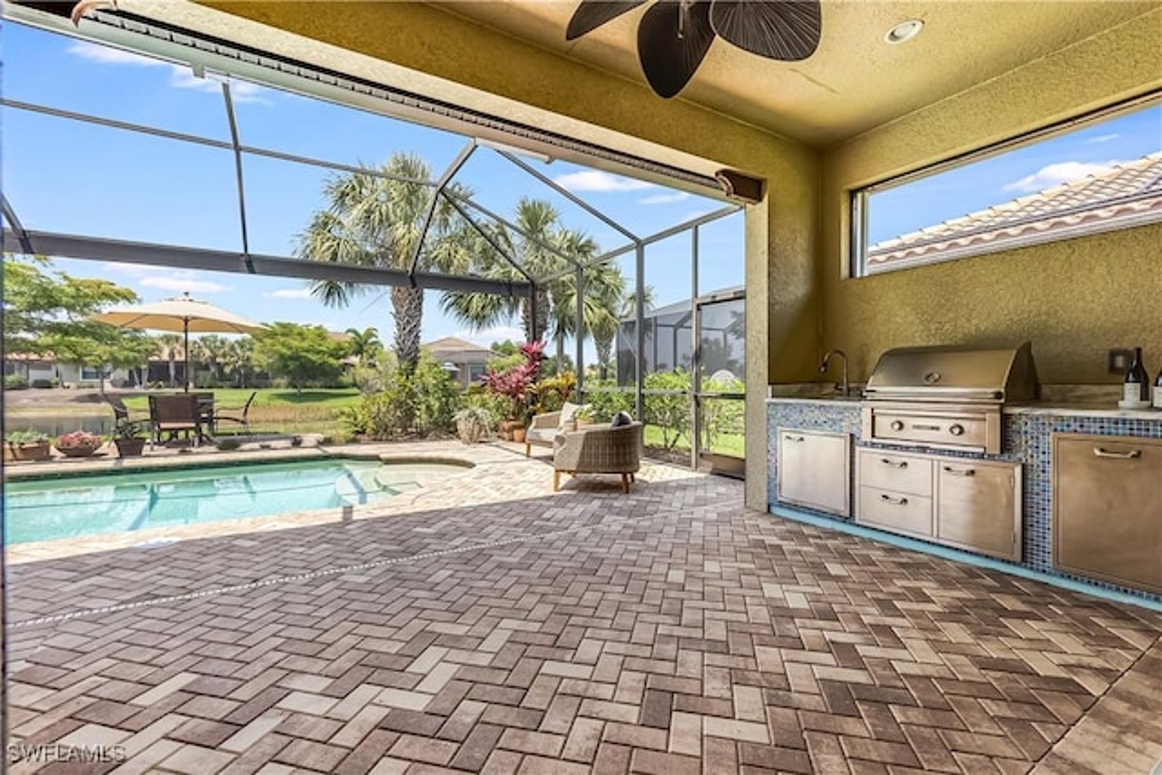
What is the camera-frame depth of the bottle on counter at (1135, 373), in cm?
285.4
